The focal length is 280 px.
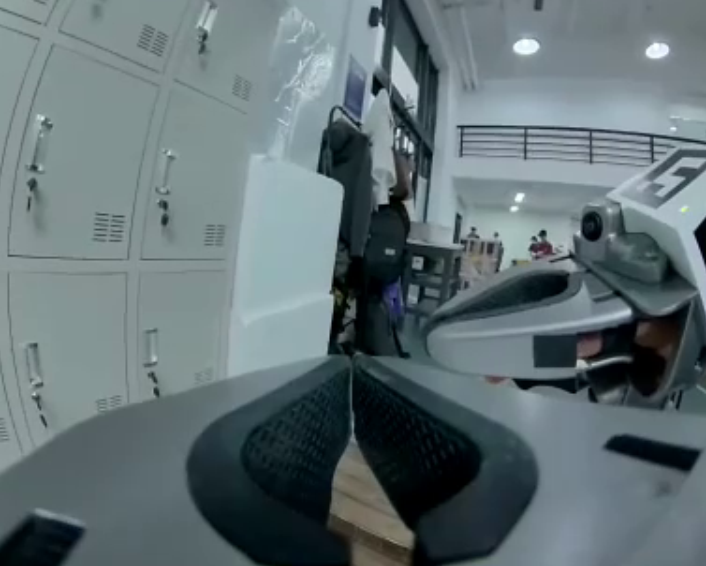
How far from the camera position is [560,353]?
116mm

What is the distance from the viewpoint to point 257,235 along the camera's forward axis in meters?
0.839

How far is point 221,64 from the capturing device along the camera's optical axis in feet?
1.940

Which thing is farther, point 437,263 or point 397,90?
point 397,90

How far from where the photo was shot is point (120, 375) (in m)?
0.605

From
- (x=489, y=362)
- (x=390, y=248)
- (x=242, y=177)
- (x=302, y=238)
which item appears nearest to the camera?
(x=489, y=362)

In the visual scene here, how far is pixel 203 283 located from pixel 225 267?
88mm

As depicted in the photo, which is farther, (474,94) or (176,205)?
(474,94)

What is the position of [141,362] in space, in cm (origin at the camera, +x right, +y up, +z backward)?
(-54.6, -23.1, -65.2)

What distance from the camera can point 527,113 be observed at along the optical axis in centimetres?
494.5

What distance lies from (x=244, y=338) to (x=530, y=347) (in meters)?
0.883

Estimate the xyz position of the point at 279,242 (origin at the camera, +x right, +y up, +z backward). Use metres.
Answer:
(-0.248, 0.132, -0.936)

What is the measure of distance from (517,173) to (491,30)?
3030 millimetres

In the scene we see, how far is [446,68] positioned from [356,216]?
5391mm

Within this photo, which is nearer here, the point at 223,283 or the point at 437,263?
the point at 223,283

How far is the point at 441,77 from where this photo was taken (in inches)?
187.91

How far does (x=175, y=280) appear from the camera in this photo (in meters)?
0.686

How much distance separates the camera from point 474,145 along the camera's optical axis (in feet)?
18.327

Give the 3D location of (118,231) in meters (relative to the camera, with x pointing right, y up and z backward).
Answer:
(-0.527, 0.092, -0.524)

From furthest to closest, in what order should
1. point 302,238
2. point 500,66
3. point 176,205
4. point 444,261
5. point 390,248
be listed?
point 500,66 → point 444,261 → point 390,248 → point 302,238 → point 176,205

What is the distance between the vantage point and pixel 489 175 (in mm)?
5566

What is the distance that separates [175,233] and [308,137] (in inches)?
28.12

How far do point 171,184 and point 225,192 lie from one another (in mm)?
171
